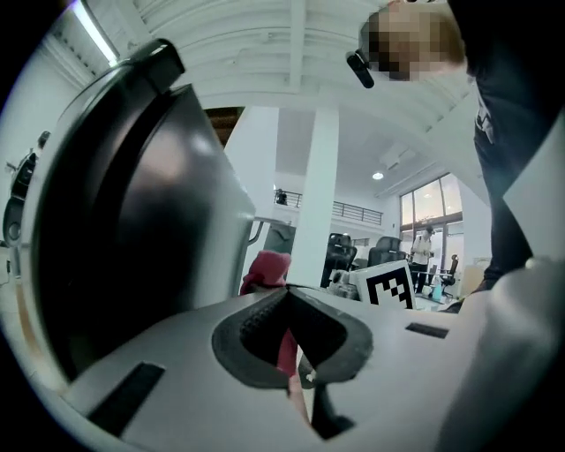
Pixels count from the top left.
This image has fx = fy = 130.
### I want to know how far the point at (348, 260) is from the point at (387, 256). I need it in m. Answer in JSON.
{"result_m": 0.55}

### I want to know how far the point at (296, 187) is from the point at (314, 242). I need it in m. Answer in JSON.
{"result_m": 6.69}

### I want to know how far the point at (306, 99) is from the point at (293, 218). I need it in m. Answer in JSON.
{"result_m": 6.02}

### ok so the point at (296, 187) and the point at (373, 128), which one is further away from the camera in this shot
Answer in JSON.
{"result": "point at (296, 187)"}

